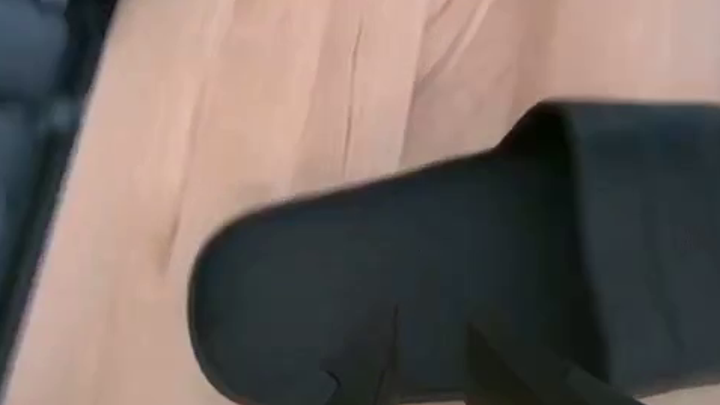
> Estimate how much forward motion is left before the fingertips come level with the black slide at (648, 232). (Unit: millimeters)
45 mm.
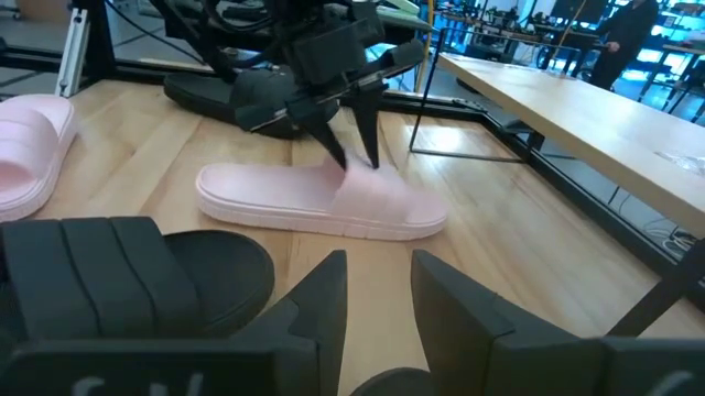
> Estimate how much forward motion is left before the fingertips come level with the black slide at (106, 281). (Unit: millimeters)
61 mm.
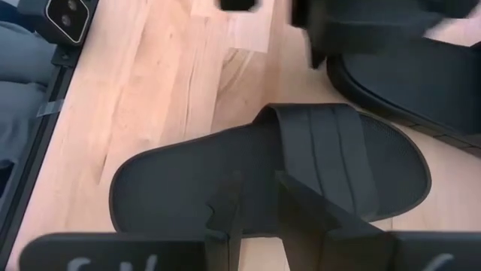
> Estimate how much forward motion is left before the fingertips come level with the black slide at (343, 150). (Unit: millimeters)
74 mm.
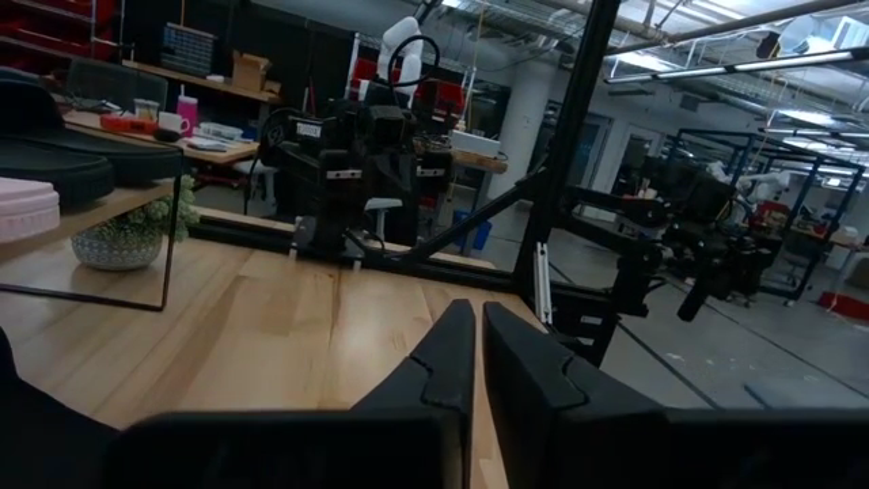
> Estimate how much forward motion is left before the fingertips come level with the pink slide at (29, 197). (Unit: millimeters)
121 mm.
